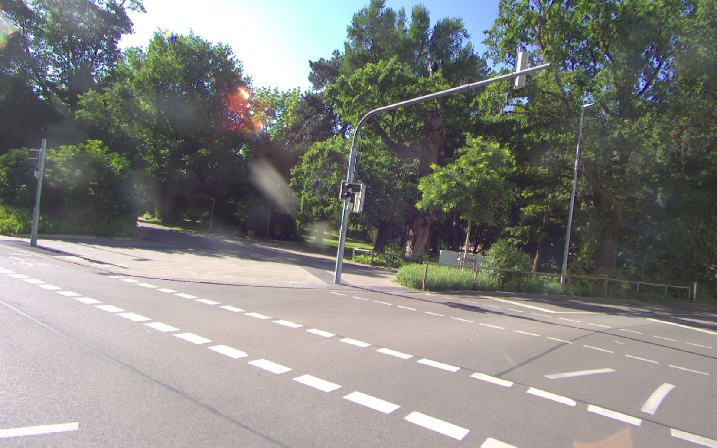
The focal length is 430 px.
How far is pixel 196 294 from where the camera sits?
903cm

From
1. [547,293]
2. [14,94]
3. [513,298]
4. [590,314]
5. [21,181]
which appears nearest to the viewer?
[590,314]

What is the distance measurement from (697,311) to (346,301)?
18.5 metres

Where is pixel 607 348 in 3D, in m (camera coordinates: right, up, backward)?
(4.82, -2.31, -8.03)

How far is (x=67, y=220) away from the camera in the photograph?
1895cm

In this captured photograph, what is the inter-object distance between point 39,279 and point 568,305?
15639mm

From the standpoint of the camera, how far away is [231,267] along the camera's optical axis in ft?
48.6

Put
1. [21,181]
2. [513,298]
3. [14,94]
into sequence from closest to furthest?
1. [513,298]
2. [21,181]
3. [14,94]

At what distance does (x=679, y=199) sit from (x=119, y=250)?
27.1 m

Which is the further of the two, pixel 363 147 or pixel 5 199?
pixel 363 147

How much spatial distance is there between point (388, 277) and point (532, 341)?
1050 centimetres

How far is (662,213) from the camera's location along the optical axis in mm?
23925

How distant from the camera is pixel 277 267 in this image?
16.4 metres

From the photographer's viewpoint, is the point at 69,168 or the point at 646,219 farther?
the point at 646,219

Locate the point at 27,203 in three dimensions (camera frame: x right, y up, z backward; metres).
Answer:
(-13.83, 0.80, -18.37)

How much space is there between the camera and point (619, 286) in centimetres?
2250

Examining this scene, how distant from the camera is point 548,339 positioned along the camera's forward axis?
817 cm

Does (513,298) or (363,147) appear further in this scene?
(363,147)

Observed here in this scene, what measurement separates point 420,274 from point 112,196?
14.9m

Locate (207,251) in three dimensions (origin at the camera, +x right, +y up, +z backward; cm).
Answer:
(-692, -121, -1989)

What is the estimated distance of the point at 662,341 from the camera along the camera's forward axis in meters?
9.67

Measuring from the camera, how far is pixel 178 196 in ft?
164

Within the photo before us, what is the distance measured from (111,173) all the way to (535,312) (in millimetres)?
18671
